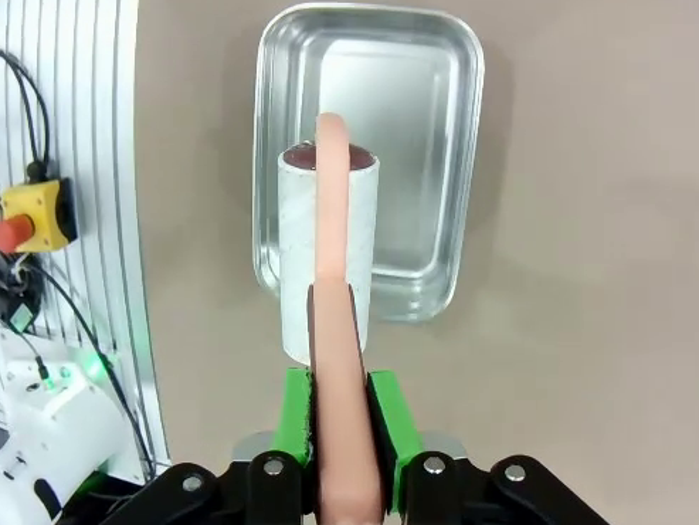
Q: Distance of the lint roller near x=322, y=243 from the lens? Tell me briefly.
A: Somewhere near 18.2 centimeters.
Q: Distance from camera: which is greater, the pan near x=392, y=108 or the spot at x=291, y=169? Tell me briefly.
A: The pan near x=392, y=108 is further away.
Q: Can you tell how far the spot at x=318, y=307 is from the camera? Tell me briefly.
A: Around 16.8 centimeters.
